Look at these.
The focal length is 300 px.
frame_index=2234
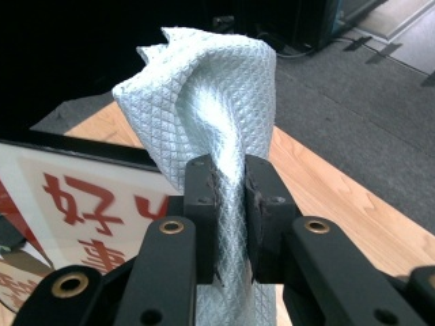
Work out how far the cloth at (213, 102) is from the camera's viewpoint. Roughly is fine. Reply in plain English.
It's roughly 10 cm from the lens.
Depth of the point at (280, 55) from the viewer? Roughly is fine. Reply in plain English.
The camera is 159 cm from the point at (280, 55).
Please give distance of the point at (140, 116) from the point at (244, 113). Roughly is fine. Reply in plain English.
That's roughly 4 cm.
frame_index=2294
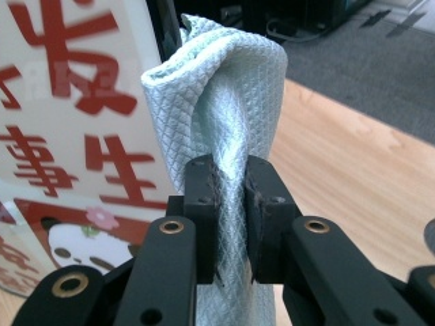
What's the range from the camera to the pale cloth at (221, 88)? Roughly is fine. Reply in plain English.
About 10 cm from the camera.
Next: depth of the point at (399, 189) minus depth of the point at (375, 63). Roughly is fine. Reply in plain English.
About -101 cm.
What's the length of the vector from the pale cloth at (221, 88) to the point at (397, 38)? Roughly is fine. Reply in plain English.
About 160 cm.
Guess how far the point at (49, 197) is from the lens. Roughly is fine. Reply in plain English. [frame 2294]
Somewhere near 17 cm.
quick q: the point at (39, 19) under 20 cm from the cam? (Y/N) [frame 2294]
Y
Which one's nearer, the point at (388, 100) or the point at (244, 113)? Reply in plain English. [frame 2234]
The point at (244, 113) is the nearer one.
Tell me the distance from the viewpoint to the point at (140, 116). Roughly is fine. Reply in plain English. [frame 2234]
I'd estimate 9 cm.
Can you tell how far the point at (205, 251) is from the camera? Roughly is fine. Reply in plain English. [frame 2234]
Its depth is about 8 cm.
